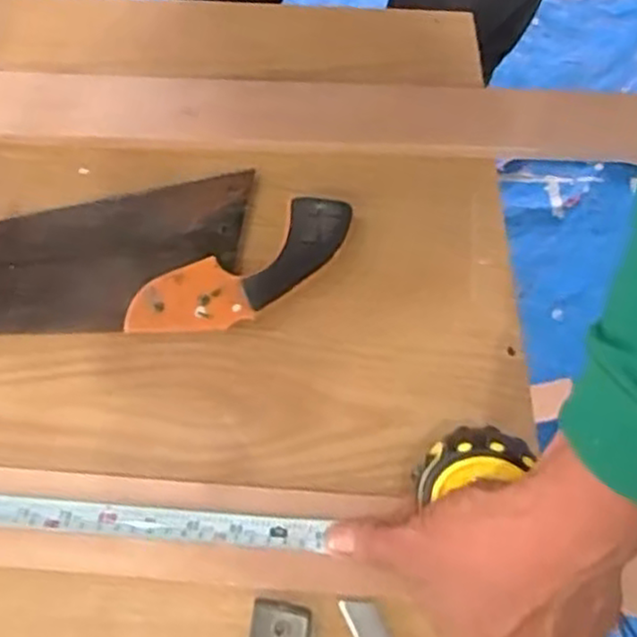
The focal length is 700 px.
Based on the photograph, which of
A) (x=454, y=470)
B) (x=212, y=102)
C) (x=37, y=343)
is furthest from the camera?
(x=212, y=102)

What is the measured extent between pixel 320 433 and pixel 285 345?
0.061 metres

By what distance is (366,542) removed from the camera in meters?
0.436

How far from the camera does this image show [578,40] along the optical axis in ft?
4.590

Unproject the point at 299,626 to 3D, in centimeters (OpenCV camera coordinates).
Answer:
(-1.6, 17.2, 45.9)

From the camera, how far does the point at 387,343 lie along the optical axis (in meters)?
0.520

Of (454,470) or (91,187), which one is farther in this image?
(91,187)

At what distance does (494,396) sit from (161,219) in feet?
0.850

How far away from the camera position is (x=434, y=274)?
0.536 m

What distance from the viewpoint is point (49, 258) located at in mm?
481

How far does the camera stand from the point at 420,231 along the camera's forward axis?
21.40 inches

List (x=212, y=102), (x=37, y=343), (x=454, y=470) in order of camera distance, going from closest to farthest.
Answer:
(x=454, y=470) → (x=37, y=343) → (x=212, y=102)

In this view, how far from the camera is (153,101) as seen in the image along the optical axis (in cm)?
51.4

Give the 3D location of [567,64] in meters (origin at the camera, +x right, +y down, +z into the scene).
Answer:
(0.481, -0.503, 1.385)

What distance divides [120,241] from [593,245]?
97.7 centimetres

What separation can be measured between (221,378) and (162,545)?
0.105 meters

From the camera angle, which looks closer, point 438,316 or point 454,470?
point 454,470

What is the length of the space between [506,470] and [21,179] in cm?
37.3

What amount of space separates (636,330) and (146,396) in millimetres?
296

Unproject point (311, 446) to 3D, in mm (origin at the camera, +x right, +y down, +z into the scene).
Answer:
(-8, 78, 491)

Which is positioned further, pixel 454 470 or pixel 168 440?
pixel 168 440

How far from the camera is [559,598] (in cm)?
35.8

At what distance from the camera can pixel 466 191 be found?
21.82 inches
